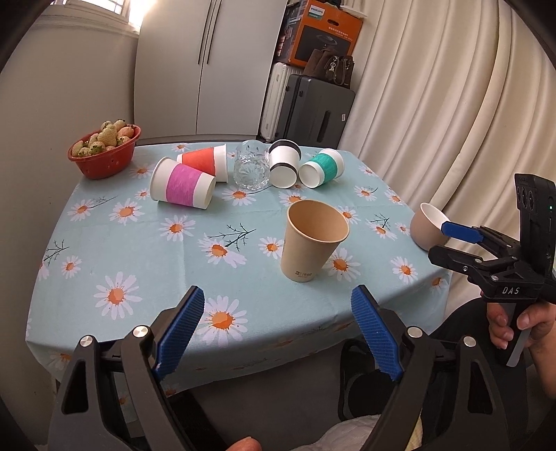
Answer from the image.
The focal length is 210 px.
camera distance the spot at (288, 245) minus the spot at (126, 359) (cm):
18
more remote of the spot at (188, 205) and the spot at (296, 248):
spot at (188, 205)
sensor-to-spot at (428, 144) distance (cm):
78
